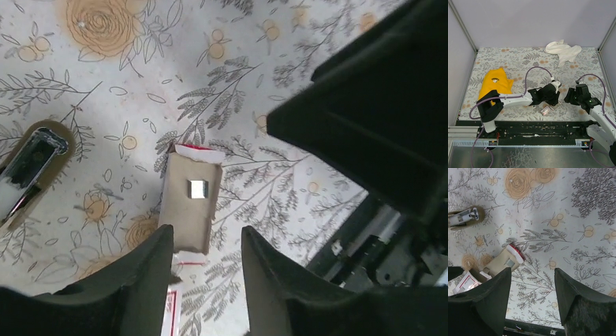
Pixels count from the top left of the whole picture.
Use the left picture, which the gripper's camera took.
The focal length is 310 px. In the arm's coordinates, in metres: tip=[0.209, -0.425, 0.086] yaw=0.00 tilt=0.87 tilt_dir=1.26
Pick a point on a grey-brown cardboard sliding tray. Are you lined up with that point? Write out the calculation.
Grey-brown cardboard sliding tray: at (190, 212)
Going straight down, the gripper lands at: (173, 214)
Error right in the image: about 0.013 m
Error up in the image: about 0.001 m
Image right, in the arm's axes = (cos(yaw), sin(yaw)) = (cos(0.00), sin(0.00)) = (1.000, 0.000)
Image up, in the arm's axes = (-sin(yaw), cos(yaw)) = (0.000, 1.000)
Move = error right * image right + error up * image up = 0.013 * (1.000, 0.000) + 0.001 * (0.000, 1.000) = (0.013, 0.001) m
New position = tip + move = (0.209, -0.425) + (0.013, 0.001) = (0.222, -0.424) m
Length of the move = sqrt(0.013^2 + 0.001^2) = 0.013 m
Lined up (within 0.02 m)? 0.013 < 0.02, so yes
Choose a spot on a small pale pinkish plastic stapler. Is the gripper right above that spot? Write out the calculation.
Small pale pinkish plastic stapler: at (28, 161)
Going straight down, the gripper lands at: (173, 214)
Error right in the image: about -0.085 m
Error up in the image: about 0.035 m
Image right, in the arm's axes = (cos(yaw), sin(yaw)) = (cos(0.00), sin(0.00)) = (1.000, 0.000)
Image up, in the arm's axes = (-sin(yaw), cos(yaw)) = (0.000, 1.000)
Move = error right * image right + error up * image up = -0.085 * (1.000, 0.000) + 0.035 * (0.000, 1.000) = (-0.085, 0.035) m
New position = tip + move = (0.209, -0.425) + (-0.085, 0.035) = (0.124, -0.390) m
Length of the move = sqrt((-0.085)^2 + 0.035^2) = 0.092 m
Lined up (within 0.02 m)? 0.092 >= 0.02, so no
